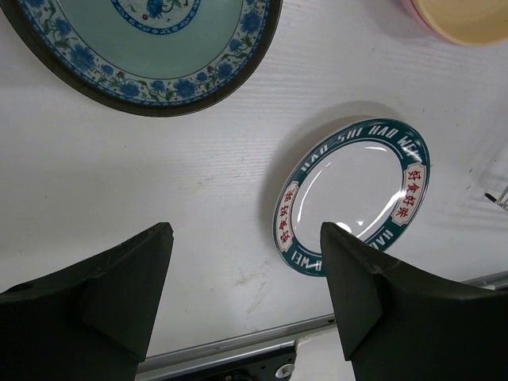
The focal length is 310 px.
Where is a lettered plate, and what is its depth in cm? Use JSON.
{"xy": [355, 194], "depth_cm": 31.6}
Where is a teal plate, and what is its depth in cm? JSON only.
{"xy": [143, 48], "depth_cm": 18.7}
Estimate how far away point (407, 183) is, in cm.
32.9
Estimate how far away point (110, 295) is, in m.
0.09
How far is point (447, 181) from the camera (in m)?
0.37
